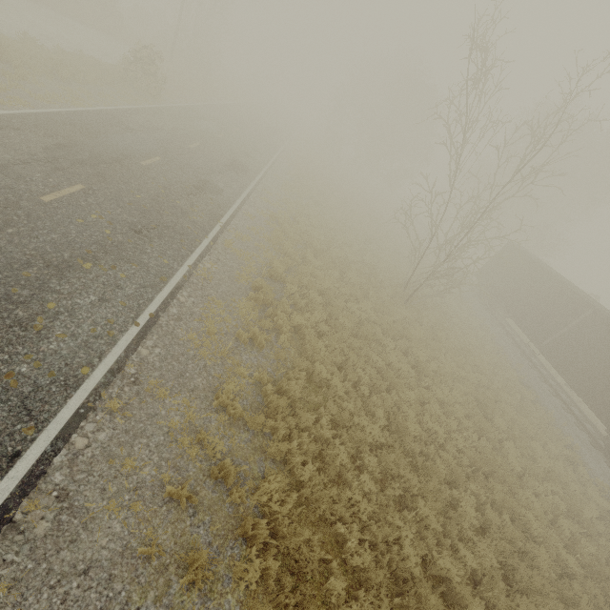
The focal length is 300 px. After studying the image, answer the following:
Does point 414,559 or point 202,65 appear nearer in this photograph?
point 414,559

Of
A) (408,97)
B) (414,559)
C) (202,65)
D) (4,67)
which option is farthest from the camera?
(408,97)

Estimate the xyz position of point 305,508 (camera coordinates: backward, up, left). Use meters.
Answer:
(-6.03, -4.02, -0.01)

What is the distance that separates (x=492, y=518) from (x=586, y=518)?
18.6ft

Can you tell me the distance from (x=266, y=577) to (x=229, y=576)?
0.63 m

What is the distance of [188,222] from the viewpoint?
34.9ft

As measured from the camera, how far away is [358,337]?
1172cm

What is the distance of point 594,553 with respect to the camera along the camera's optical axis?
30.5ft

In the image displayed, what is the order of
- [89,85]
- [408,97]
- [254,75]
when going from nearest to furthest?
1. [89,85]
2. [408,97]
3. [254,75]

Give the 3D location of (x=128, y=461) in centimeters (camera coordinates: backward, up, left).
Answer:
(-480, -247, 278)

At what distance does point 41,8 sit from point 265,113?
77.2 feet

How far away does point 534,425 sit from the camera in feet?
45.6

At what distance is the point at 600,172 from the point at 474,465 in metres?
34.3

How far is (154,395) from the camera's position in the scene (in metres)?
5.87

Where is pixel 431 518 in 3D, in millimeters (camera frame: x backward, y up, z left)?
(-6691, -4674, -2771)

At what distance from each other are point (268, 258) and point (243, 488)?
8.58 meters

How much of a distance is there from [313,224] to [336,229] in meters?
2.57

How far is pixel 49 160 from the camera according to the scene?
893 cm

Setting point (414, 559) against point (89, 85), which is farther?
point (89, 85)

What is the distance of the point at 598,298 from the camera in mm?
27453

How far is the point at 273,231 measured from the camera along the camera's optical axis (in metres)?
13.3

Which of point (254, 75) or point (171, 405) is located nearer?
point (171, 405)
